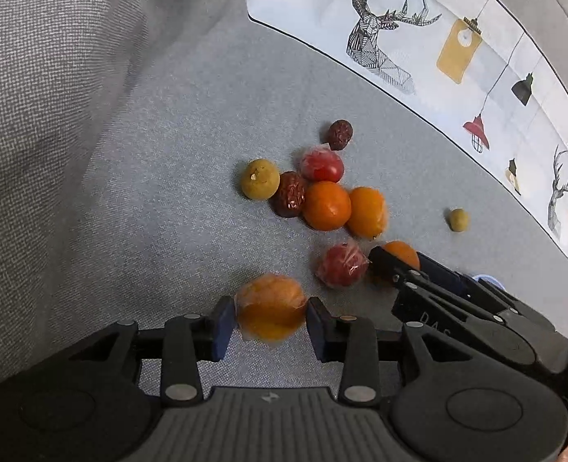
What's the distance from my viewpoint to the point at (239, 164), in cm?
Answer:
roughly 21.9 centimeters
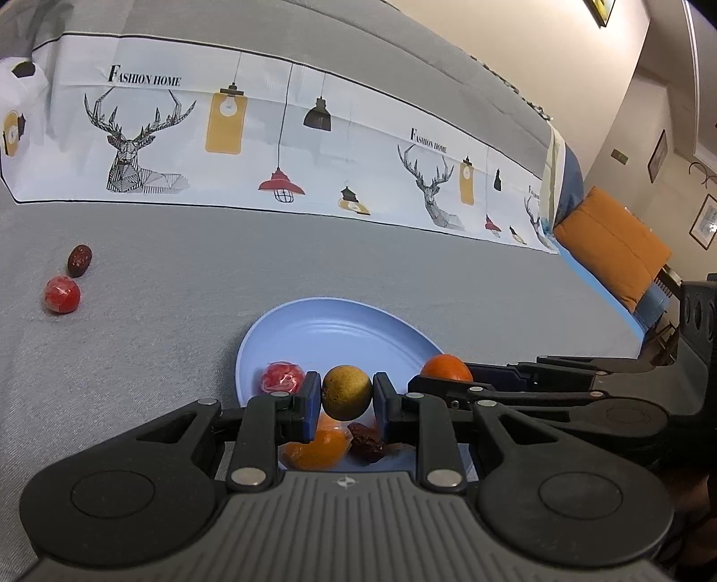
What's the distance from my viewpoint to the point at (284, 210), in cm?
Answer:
roughly 48.7 centimeters
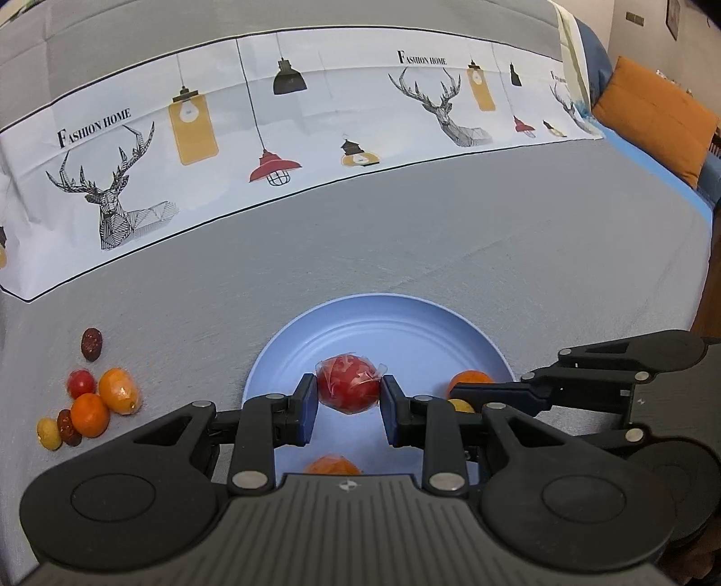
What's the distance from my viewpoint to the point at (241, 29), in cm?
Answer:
roughly 39.0 centimeters
